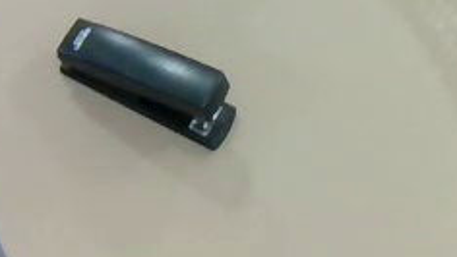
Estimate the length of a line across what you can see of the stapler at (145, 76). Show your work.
Physical span ≈ 12.0 cm
Edges: (65, 38), (232, 118)
Span in the image = sqrt((232 - 65)^2 + (118 - 38)^2) = 185 px
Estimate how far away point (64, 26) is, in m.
0.47
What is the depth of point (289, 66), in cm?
48.7
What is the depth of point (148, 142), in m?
0.45
